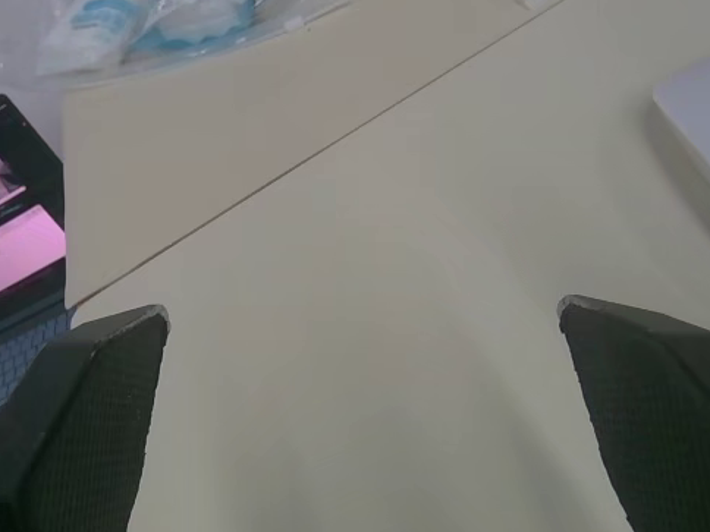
Operator: The point at [101, 271] and the point at [220, 182]: distance?
A) 7.8 cm
B) 4.7 cm
Robot: A) 7.8 cm
Operator: distance from camera to the point at [220, 182]?
A) 3.7 cm
B) 30.3 cm
C) 7.5 cm
D) 15.0 cm
Robot: B) 30.3 cm
Operator: Let me know the depth of the point at [310, 507].
A) 10.5 cm
B) 6.0 cm
C) 18.5 cm
Robot: C) 18.5 cm
Operator: Between the point at [376, 271] and the point at [505, 493], which is at greater depth?
A) the point at [376, 271]
B) the point at [505, 493]
Robot: A) the point at [376, 271]
